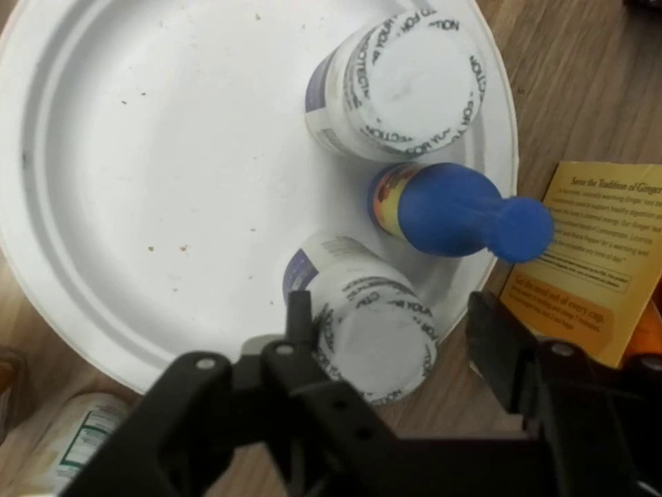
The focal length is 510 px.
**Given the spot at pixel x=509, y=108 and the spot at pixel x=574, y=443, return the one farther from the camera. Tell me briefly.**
Looks like the spot at pixel x=509, y=108.

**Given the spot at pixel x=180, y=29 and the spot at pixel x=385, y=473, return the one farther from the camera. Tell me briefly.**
Looks like the spot at pixel x=180, y=29.

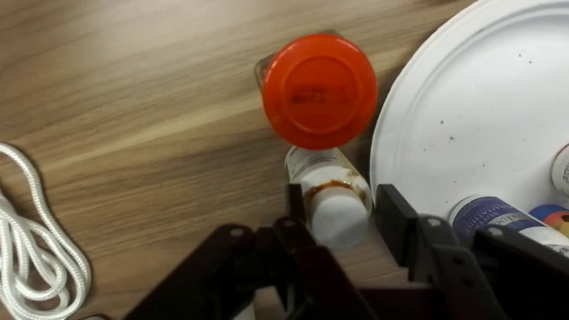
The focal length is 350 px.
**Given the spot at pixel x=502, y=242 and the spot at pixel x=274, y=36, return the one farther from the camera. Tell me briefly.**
Looks like the spot at pixel x=274, y=36.

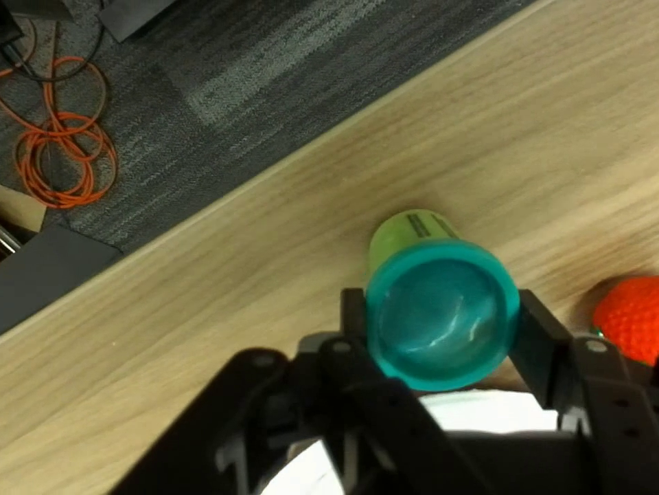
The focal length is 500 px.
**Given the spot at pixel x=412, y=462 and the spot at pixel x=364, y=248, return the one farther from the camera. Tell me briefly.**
Looks like the spot at pixel x=364, y=248.

